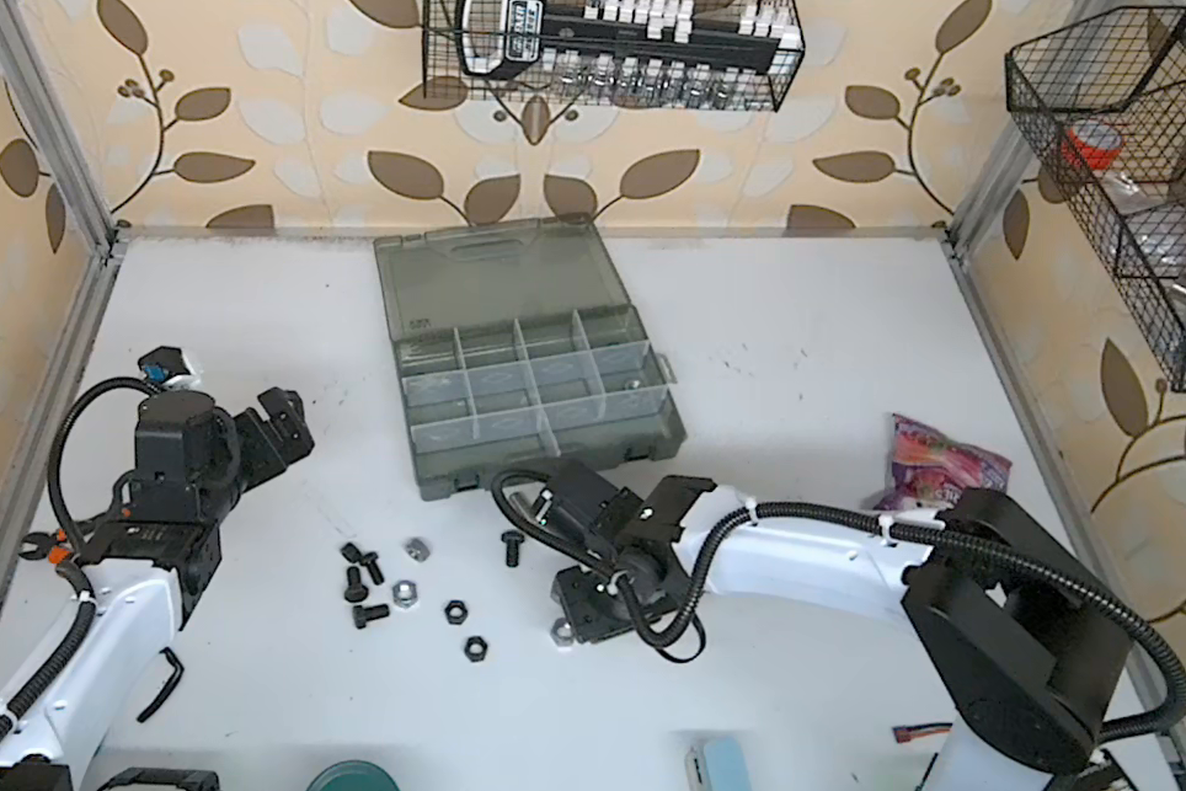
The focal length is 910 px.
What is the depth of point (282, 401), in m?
0.798
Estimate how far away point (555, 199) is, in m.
1.222
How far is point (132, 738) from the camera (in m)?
0.837
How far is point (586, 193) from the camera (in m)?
1.214
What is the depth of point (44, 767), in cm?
44.1
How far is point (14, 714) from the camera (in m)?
0.456
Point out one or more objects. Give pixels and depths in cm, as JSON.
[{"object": "socket set rail", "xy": [608, 47], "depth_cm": 85.8}]
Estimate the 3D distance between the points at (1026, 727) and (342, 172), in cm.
94.9
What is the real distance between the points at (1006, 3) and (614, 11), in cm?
49.5
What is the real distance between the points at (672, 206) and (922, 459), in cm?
45.6
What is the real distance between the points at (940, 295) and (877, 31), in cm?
36.4
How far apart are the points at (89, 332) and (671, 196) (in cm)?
77.9
